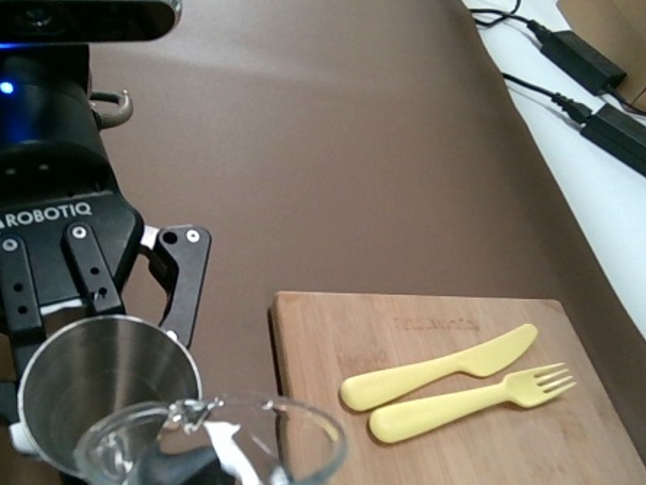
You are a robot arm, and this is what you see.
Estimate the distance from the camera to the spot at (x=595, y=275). Somewhere near 52.9 centimetres.
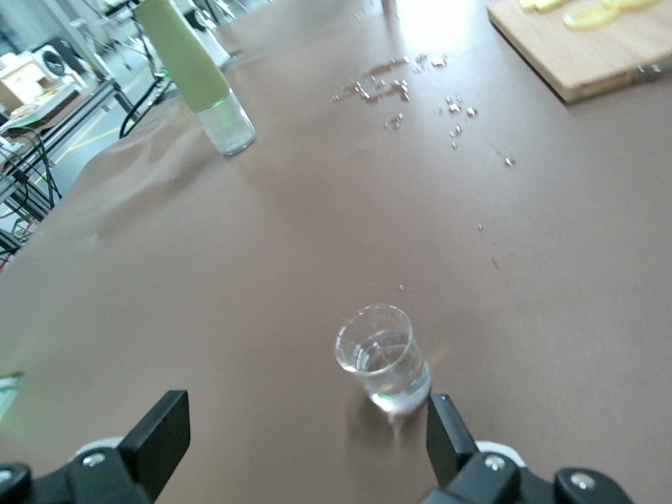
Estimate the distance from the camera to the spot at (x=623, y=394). Somewhere near 22.3 centimetres.
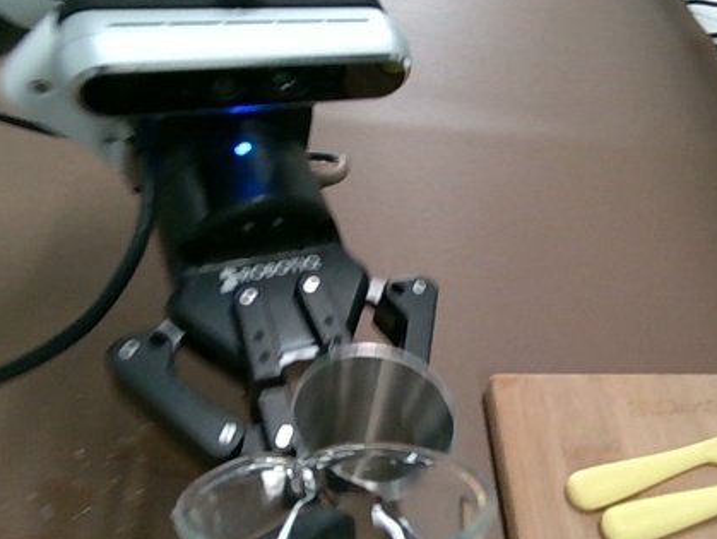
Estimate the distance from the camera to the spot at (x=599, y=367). Somewhere near 43.0 centimetres.
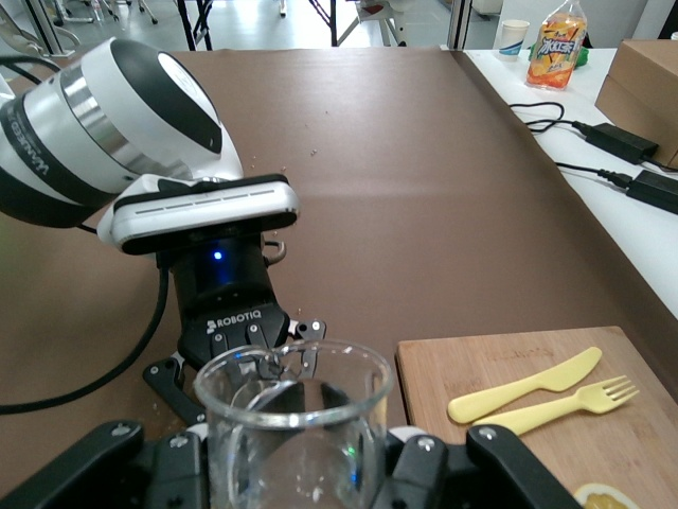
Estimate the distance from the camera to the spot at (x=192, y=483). Somewhere near 8.9 centimetres.
